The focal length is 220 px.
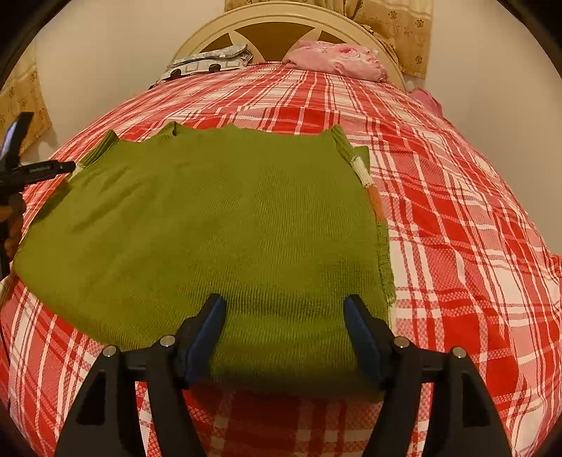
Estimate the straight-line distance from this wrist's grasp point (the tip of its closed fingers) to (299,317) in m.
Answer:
0.02

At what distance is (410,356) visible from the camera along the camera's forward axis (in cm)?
6.1

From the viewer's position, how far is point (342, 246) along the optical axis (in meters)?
0.13

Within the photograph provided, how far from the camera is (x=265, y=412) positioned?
0.08m

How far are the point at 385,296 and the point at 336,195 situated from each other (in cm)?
8.2

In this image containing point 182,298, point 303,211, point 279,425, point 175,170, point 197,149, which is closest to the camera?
point 279,425

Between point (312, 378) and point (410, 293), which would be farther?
point (410, 293)

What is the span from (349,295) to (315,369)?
0.130 feet

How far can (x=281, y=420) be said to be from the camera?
81 mm

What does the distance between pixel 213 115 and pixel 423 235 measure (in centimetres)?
38.5

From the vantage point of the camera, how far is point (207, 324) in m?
0.09

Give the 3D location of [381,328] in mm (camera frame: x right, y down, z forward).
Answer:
(42, 36, 80)

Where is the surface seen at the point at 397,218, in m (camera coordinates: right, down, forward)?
(0.104, -0.023, 0.177)

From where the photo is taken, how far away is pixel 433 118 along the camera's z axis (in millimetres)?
491

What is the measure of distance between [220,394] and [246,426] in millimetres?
22

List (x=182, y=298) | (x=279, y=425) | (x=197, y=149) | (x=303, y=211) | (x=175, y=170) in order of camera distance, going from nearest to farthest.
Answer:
(x=279, y=425)
(x=182, y=298)
(x=303, y=211)
(x=175, y=170)
(x=197, y=149)

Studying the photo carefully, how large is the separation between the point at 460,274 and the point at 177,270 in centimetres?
21.4

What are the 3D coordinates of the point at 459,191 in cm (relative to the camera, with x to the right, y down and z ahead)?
(23.3, -6.9, 21.2)

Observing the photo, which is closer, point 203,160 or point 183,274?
point 183,274

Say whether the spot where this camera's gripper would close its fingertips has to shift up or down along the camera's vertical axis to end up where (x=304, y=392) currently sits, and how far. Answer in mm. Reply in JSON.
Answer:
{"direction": "down", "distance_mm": 35}

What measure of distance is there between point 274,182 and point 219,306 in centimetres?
11.2

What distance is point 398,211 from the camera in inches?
7.22

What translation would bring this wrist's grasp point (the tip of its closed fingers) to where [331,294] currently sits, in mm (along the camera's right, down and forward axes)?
(25, -10, -17)

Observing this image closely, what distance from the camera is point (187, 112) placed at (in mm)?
374

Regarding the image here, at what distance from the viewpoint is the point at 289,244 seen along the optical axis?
0.13m

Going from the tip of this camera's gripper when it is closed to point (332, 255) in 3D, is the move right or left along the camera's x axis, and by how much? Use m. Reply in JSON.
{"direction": "right", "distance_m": 0.028}

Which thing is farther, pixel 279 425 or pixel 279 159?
pixel 279 159
